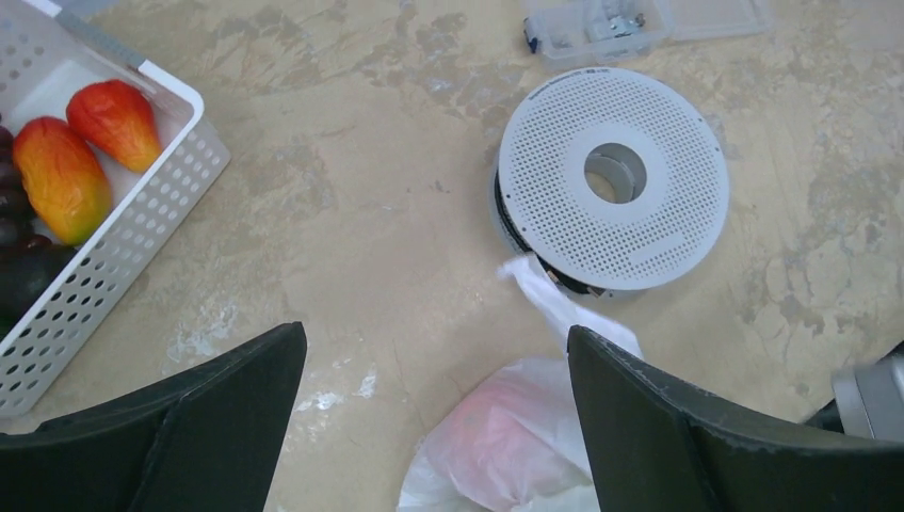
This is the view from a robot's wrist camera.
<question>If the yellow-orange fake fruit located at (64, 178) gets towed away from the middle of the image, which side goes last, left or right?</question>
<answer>Right</answer>
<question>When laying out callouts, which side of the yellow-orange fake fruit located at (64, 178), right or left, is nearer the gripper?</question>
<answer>Right</answer>
